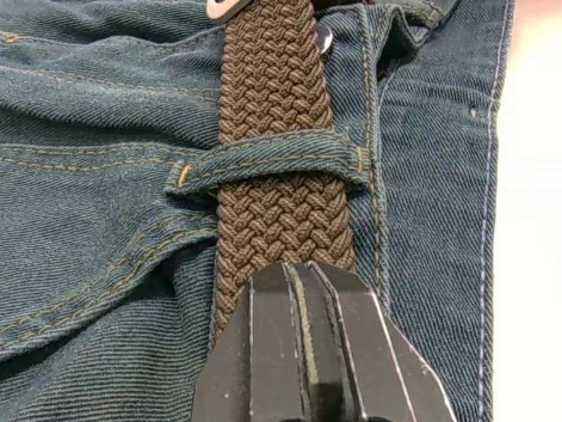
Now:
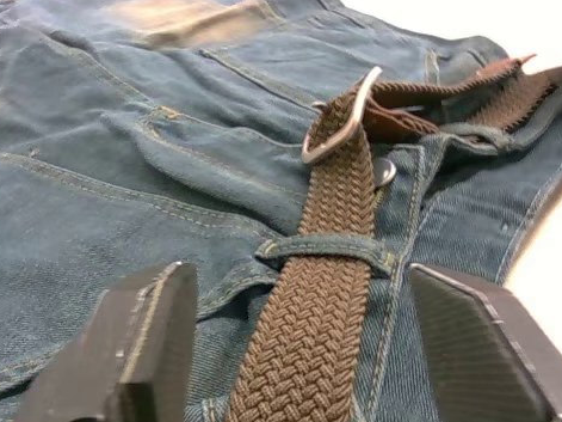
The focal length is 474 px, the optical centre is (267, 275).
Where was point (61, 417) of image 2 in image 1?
on the gripper
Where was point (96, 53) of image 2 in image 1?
out of view
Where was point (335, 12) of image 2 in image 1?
out of view
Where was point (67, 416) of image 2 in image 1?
on the gripper
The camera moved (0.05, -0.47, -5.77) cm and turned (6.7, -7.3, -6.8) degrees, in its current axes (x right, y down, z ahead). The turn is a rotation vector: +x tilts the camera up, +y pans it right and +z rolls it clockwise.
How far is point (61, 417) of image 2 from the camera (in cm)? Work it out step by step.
Same point in image 1: it moves with the camera, so can't triangulate
Depth ≈ 5.4 cm
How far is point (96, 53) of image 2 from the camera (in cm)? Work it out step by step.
Same point in image 1: out of view, so can't triangulate
Depth ≈ 29.0 cm
